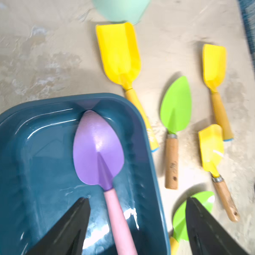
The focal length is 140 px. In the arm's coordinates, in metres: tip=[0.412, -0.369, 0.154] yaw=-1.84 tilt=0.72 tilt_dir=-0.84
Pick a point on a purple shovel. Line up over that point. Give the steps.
Purple shovel: pixel (98, 149)
Going straight down, the gripper lands at: (102, 170)
Offset right in the picture ≈ -0.007 m
Offset up in the picture ≈ 0.028 m
Picture right, in the arm's axes = (cos(yaw), sin(yaw)) = (cos(-1.84), sin(-1.84)) = (-0.266, -0.964)
Picture up, in the arm's axes = (-sin(yaw), cos(yaw)) = (0.964, -0.266)
Move = offset right × picture right + offset up × picture up = -0.007 × (-0.266, -0.964) + 0.028 × (0.964, -0.266) = (0.029, -0.001) m
Target = tip + move = (0.412, -0.369) + (0.029, -0.001) = (0.441, -0.370) m
Distance to move = √(0.029² + (-0.001)²) = 0.029 m
Lined up to begin with (within 0.02 m)? 0.029 ≥ 0.02, so no
